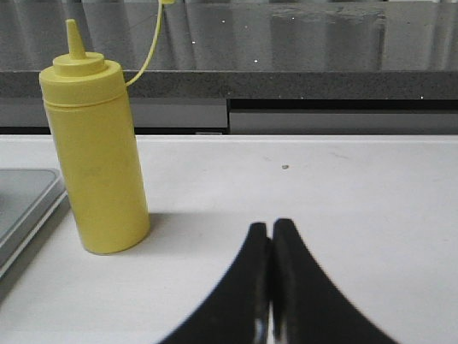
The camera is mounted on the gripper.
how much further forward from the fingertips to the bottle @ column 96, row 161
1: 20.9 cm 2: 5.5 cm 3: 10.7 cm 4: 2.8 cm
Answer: 1
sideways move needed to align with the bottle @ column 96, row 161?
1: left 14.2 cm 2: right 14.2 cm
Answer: 1
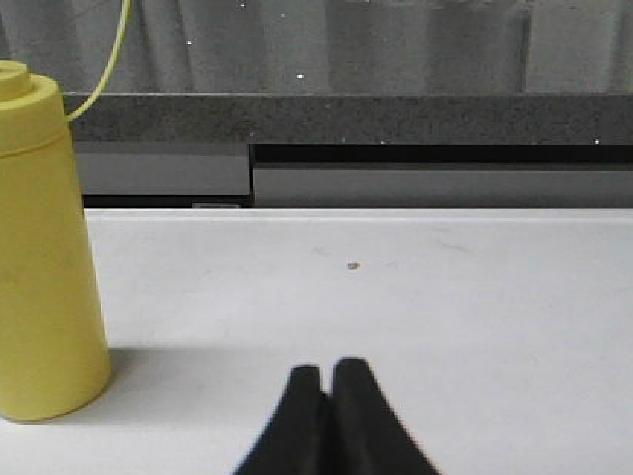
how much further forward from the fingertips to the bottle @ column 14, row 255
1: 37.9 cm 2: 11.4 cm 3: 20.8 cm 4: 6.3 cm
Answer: 3
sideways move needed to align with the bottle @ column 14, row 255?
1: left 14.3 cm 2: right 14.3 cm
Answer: 1
